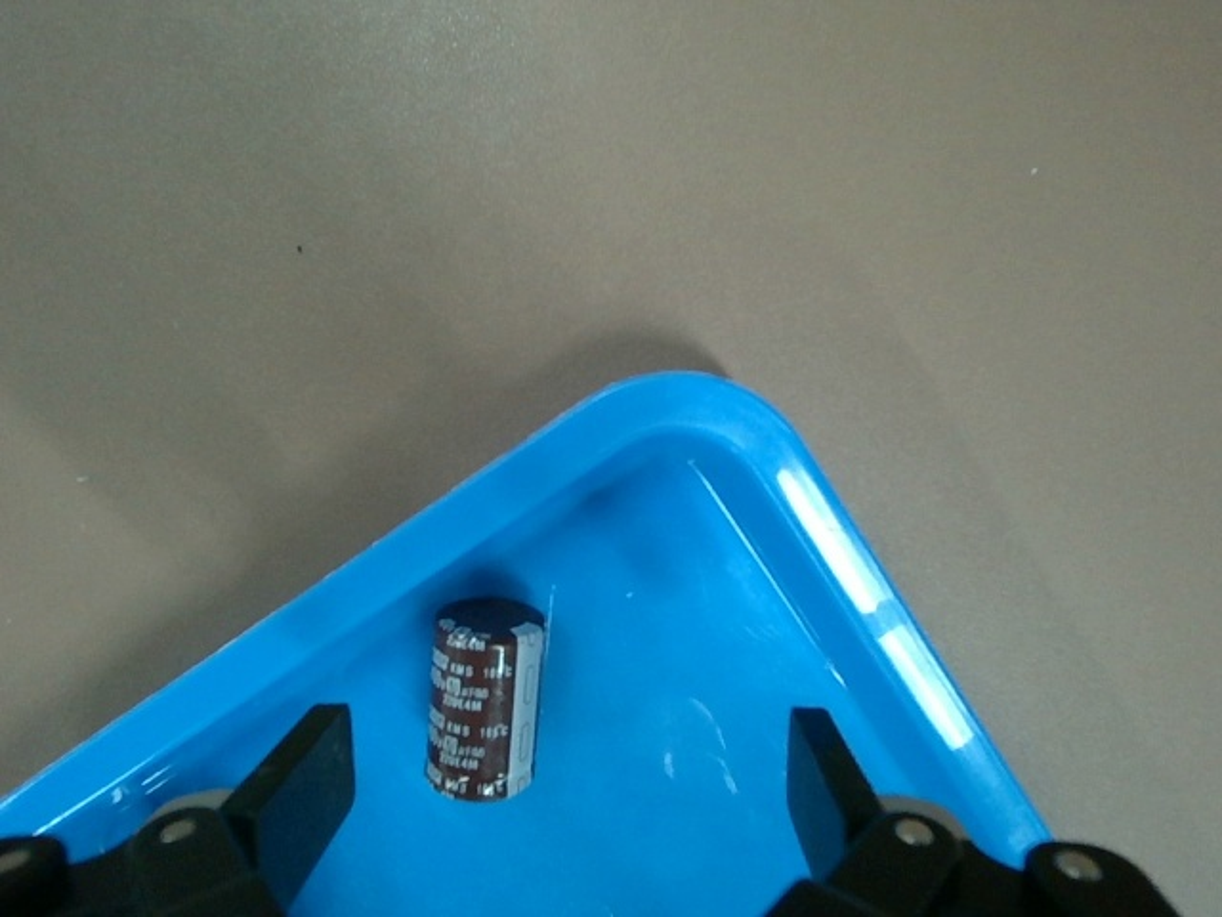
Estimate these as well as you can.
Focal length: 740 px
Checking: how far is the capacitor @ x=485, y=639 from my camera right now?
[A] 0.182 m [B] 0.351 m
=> [A] 0.182 m
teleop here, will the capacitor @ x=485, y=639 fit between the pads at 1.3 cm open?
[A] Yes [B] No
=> [B] No
